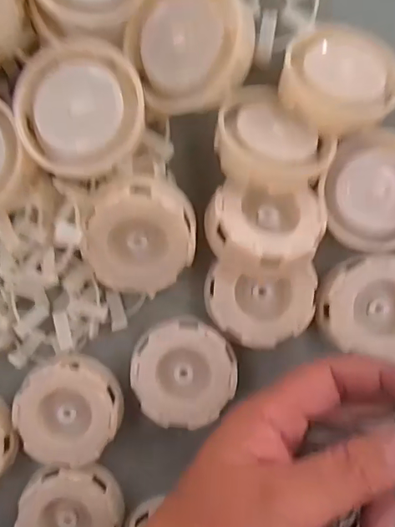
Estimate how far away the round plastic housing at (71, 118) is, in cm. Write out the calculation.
Endpoints: (78, 37), (78, 180)
True size: about 7.2 cm
Size in pixels = 180 - 37 = 143 px
Focal length: about 470 px
Depth = focal length * true size / size in pixels = 470 * 7.2 / 143 = 23.7 cm
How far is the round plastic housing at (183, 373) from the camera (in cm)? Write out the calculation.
Endpoints: (187, 317), (188, 430)
True size: about 6.7 cm
Size in pixels = sqrt((188 - 187)^2 + (430 - 317)^2) = 113 px
Depth = focal length * true size / size in pixels = 470 * 6.7 / 113 = 27.9 cm
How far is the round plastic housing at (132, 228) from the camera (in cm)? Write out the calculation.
Endpoints: (138, 175), (139, 294)
True size: about 6.5 cm
Size in pixels = sqrt((139 - 138)^2 + (294 - 175)^2) = 119 px
Depth = focal length * true size / size in pixels = 470 * 6.5 / 119 = 25.7 cm
